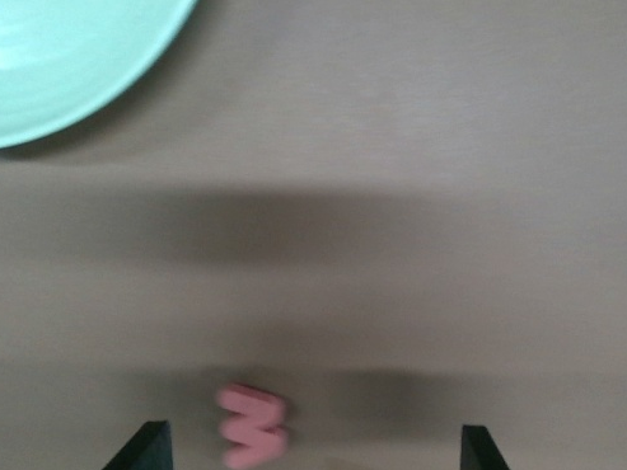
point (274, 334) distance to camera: 205 mm
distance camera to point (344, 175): 194 mm
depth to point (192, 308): 205 mm
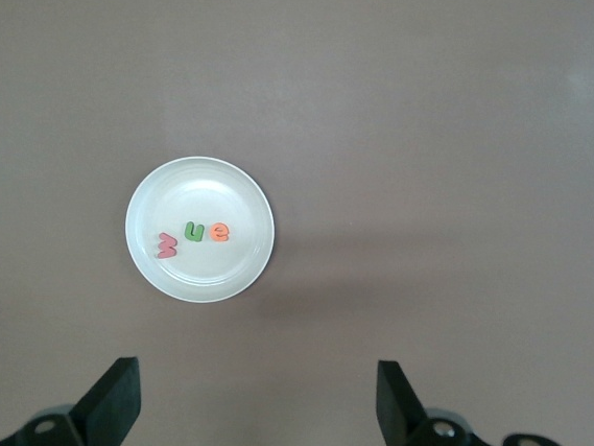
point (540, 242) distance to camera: 571 mm
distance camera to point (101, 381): 128 mm
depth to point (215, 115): 540 mm
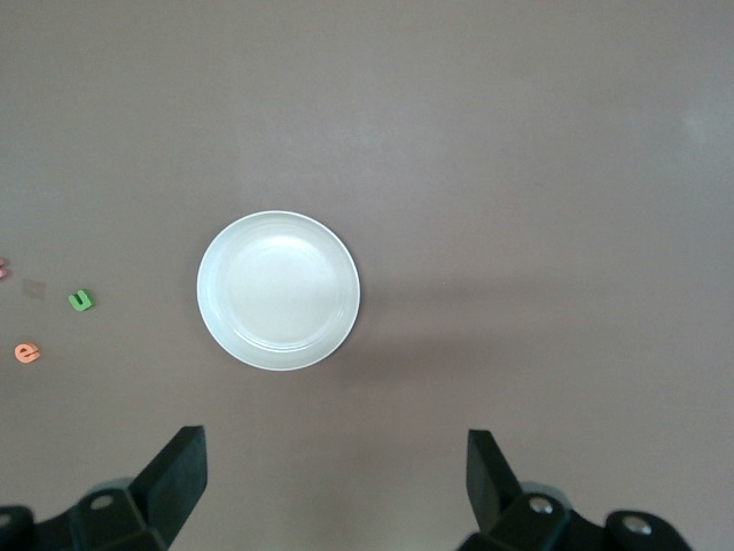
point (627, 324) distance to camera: 565 mm
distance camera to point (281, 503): 605 mm
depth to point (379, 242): 555 mm
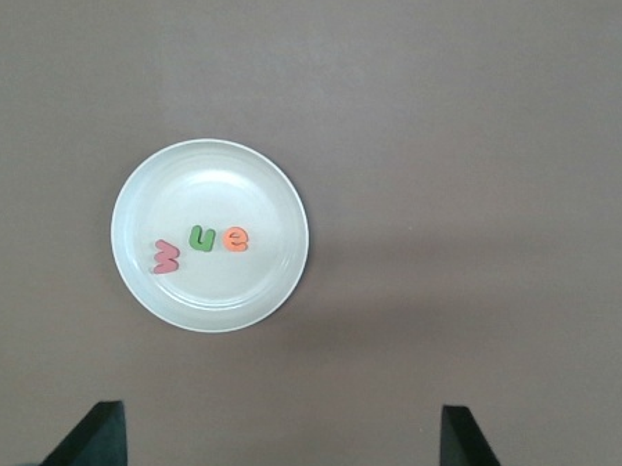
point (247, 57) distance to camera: 537 mm
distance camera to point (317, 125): 545 mm
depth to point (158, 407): 597 mm
